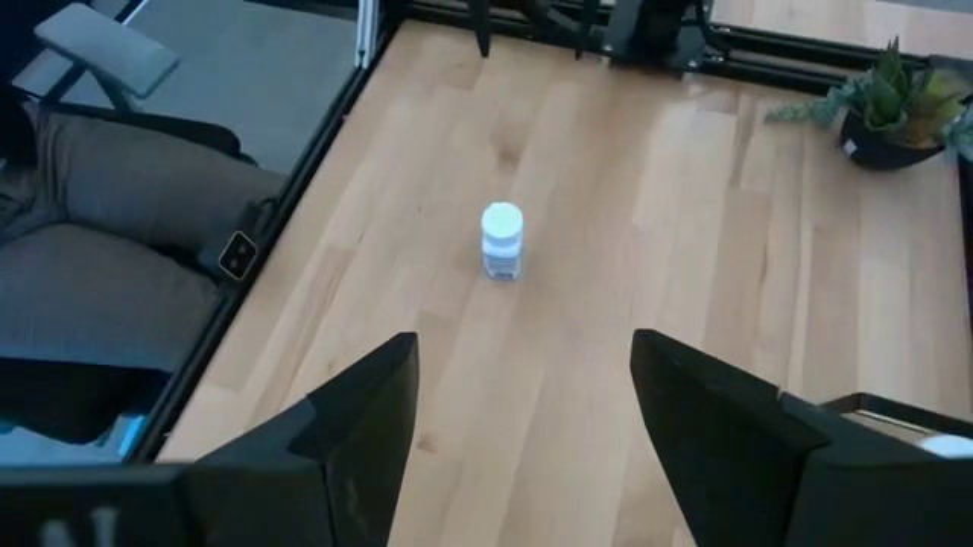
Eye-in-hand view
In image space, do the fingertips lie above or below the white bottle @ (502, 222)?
Below.
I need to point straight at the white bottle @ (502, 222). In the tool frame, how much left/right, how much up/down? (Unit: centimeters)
Right 0.3 centimeters, then down 6.3 centimeters.
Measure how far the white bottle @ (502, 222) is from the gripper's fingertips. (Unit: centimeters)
Approximately 35.9 centimeters.
